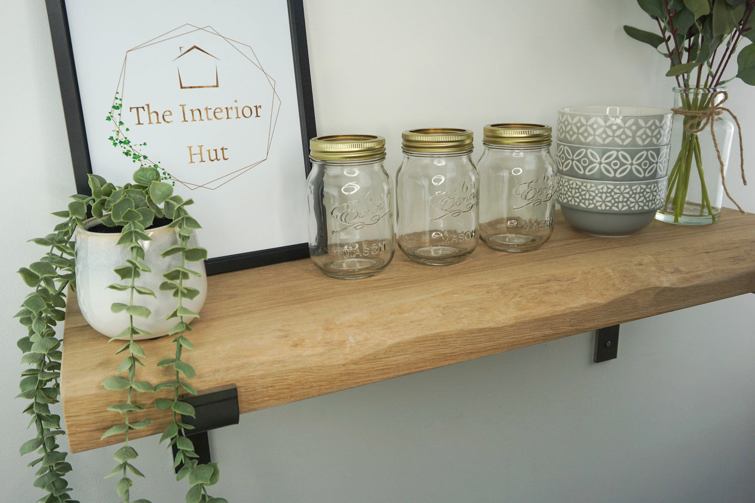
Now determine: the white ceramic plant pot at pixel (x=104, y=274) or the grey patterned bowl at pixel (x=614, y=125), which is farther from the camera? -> My answer is the grey patterned bowl.
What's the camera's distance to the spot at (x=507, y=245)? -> Depth: 74.4 cm.
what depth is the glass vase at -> 81.2 cm, roughly.
